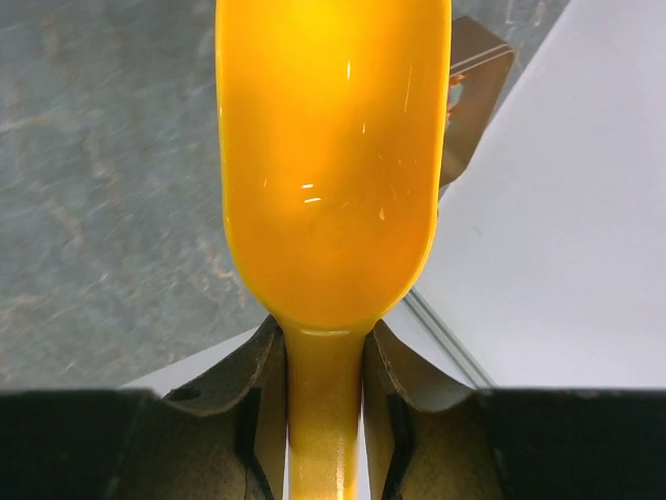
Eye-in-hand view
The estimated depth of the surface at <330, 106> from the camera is 3.8 inches.
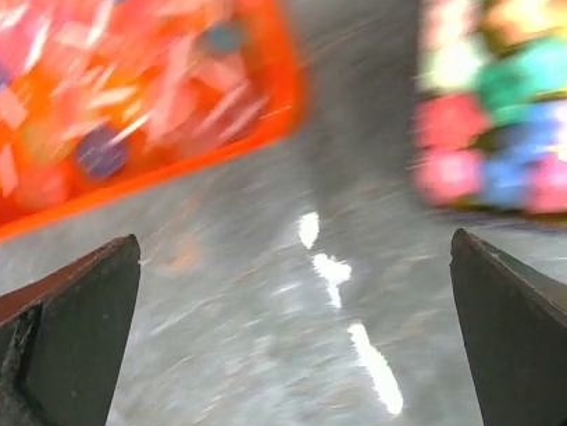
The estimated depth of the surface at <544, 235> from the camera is 9.0 inches.
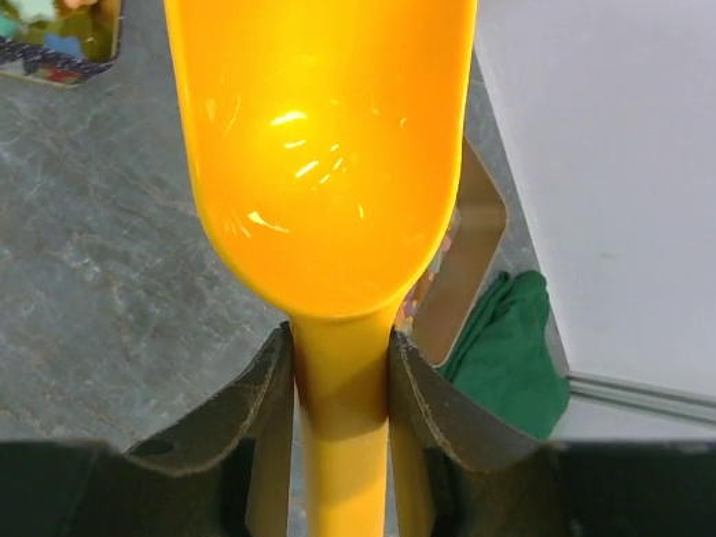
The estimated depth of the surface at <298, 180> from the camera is 4.7 inches.
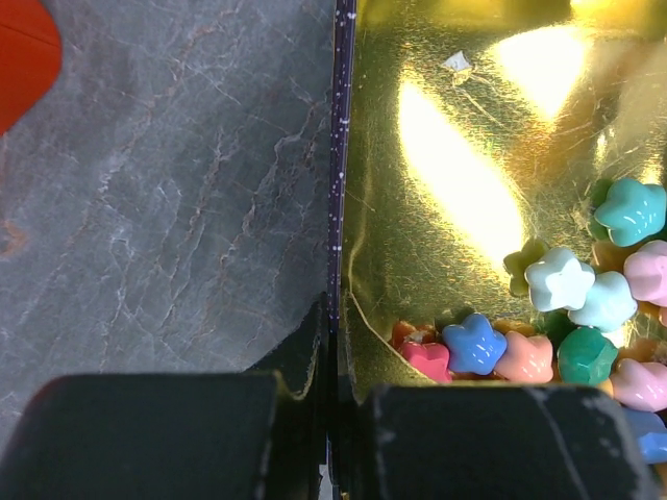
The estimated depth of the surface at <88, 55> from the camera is 6.5 inches.
